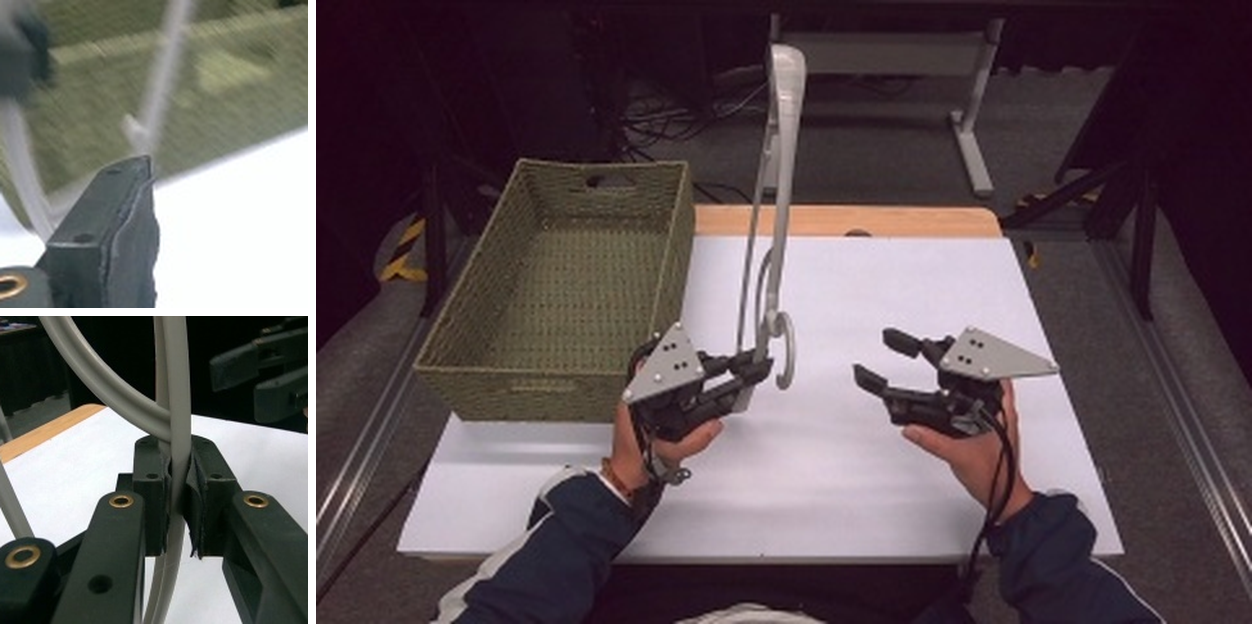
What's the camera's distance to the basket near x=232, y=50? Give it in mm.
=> I'd estimate 393 mm.
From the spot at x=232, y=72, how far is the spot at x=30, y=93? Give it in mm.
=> ~256 mm
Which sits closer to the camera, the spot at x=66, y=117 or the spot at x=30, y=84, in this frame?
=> The spot at x=30, y=84, it seems.
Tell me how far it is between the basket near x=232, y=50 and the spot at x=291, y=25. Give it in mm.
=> Somewhere around 64 mm.
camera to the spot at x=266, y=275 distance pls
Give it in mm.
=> Looks like 301 mm.
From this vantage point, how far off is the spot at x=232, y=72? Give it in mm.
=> It's roughly 400 mm from the lens.
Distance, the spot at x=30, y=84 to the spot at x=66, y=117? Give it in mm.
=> Just about 174 mm.
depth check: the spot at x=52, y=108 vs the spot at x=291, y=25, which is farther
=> The spot at x=291, y=25, I'd say.
